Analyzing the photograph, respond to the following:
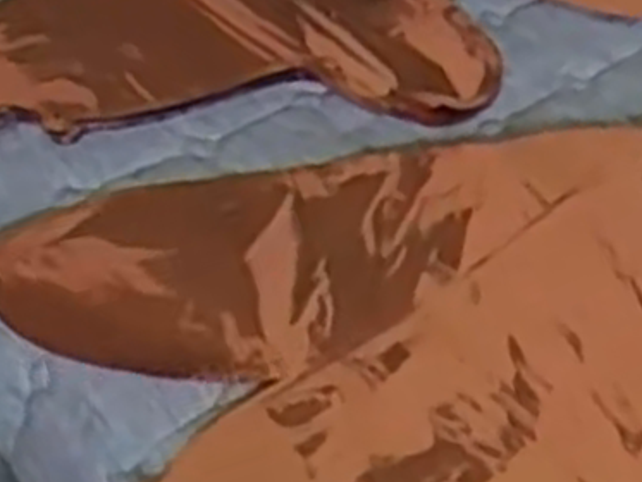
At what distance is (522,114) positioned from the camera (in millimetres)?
628

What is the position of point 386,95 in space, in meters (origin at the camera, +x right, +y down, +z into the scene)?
(0.033, -0.072, 0.625)

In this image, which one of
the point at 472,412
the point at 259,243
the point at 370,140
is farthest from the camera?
the point at 370,140

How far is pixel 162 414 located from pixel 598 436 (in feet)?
0.548

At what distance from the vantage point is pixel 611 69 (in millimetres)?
661

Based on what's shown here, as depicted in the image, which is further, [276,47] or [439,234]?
[276,47]

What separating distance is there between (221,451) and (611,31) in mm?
335

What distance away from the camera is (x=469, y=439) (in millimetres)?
483

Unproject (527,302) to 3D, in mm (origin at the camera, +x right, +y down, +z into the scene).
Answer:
(88, 26, 540)

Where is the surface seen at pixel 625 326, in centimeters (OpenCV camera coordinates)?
(12.9, 3.6, 53.5)

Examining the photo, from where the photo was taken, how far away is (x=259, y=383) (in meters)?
0.497

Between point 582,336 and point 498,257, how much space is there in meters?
0.052

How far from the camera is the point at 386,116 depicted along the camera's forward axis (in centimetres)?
61.7

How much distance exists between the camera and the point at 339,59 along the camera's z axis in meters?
0.630

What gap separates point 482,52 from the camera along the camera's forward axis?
65.0 centimetres

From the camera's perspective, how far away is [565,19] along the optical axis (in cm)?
68.1

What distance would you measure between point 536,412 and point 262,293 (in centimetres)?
12.1

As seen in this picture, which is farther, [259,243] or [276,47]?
[276,47]

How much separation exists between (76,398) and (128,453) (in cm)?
3.2

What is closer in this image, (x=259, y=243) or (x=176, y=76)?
(x=259, y=243)

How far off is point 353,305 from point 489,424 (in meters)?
0.078

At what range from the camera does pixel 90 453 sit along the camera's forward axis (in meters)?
0.503

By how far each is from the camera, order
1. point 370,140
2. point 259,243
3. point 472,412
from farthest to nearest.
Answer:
point 370,140, point 259,243, point 472,412
